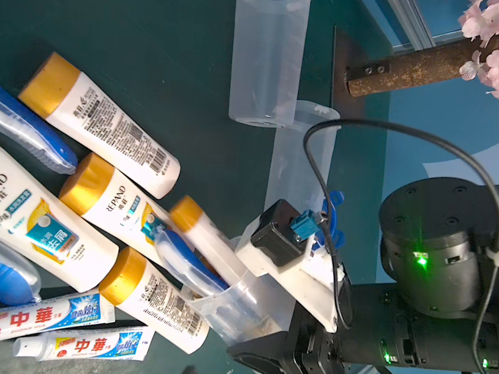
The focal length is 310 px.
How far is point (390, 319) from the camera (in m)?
0.216
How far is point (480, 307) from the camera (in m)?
0.165
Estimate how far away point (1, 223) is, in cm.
18.8
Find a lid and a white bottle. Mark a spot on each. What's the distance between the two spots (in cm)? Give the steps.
Lid: at (82, 190), depth ≈ 21.8 cm
White bottle: at (60, 93), depth ≈ 20.5 cm
Difference across the image ≈ 6.0 cm
Depth difference = 21.8 − 20.5 = 1.3 cm
Distance = √(difference across the image² + depth difference²) = √(6.0² + 1.3²) = 6.1 cm
